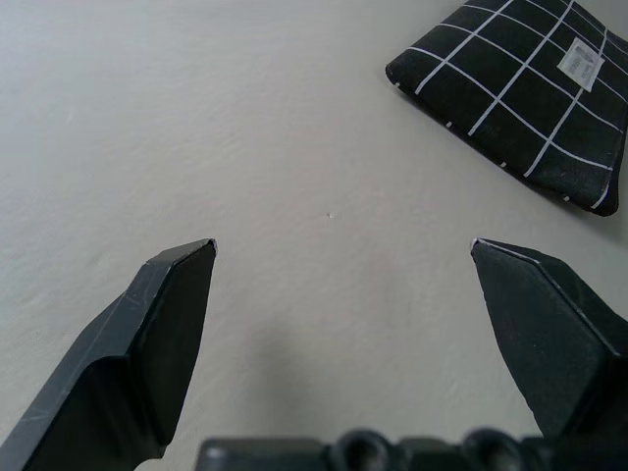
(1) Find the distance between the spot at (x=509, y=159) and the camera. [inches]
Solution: Its depth is about 8.2 inches.
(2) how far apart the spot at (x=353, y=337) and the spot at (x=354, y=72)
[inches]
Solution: Just about 6.0 inches.
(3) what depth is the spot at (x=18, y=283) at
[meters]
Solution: The depth is 0.123 meters.
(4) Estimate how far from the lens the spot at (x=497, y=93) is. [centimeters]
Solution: Somewhere near 21.9 centimeters.
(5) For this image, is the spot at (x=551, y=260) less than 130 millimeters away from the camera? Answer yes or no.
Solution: Yes.
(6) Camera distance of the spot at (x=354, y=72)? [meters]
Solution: About 0.219 meters.
